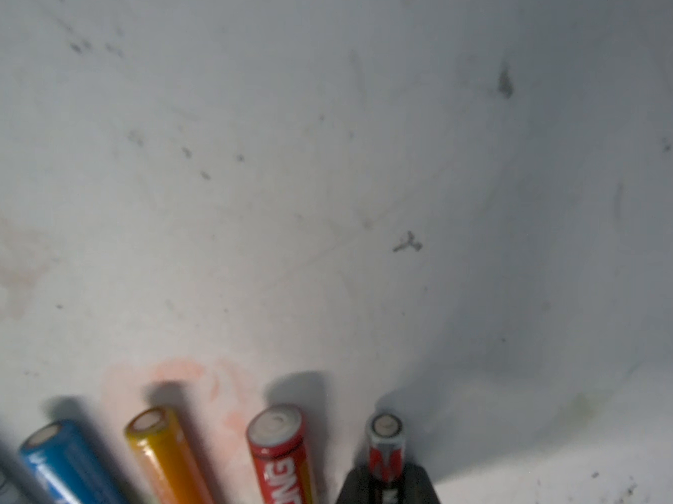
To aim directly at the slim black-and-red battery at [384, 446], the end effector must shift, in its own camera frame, up.
